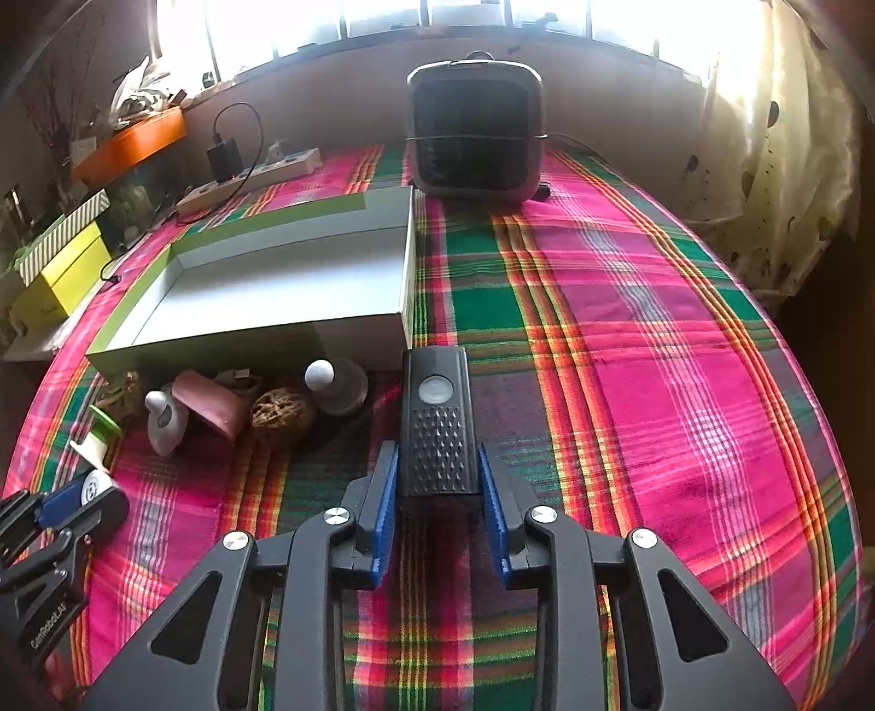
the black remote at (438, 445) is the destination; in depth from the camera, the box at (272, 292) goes closer
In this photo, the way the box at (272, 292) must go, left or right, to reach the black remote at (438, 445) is right.
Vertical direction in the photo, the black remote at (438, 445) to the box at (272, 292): up.
